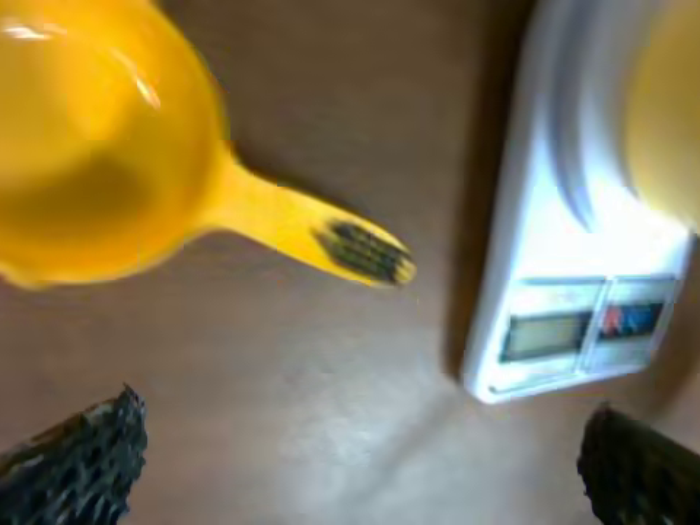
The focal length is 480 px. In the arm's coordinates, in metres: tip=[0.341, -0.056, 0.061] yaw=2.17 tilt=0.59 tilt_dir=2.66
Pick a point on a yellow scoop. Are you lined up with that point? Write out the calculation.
Yellow scoop: at (64, 139)
Where the gripper would land: (252, 323)
Error right in the picture ≈ -0.048 m
Error up in the picture ≈ 0.059 m
Picture right, in the arm's axes = (cos(yaw), sin(yaw)) = (cos(2.17), sin(2.17)) = (-0.564, 0.826)
Picture up, in the arm's axes = (-sin(yaw), cos(yaw)) = (-0.826, -0.564)
Move = error right * picture right + error up * picture up = -0.048 * (-0.564, 0.826) + 0.059 * (-0.826, -0.564) = (-0.022, -0.073) m
New position = tip + move = (0.341, -0.056) + (-0.022, -0.073) = (0.319, -0.129) m
Length of the move = sqrt((-0.022)^2 + (-0.073)^2) = 0.076 m
Lined up (within 0.02 m)? 0.076 >= 0.02, so no
